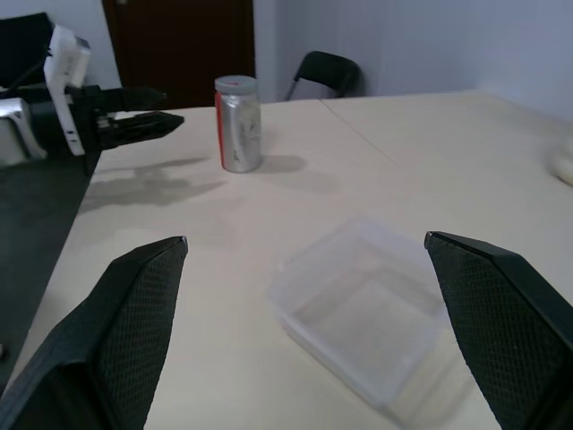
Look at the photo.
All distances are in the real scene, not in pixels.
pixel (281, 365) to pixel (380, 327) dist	81 mm
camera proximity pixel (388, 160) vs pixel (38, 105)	pixel (38, 105)
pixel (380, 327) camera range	266 mm
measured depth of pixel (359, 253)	337 mm
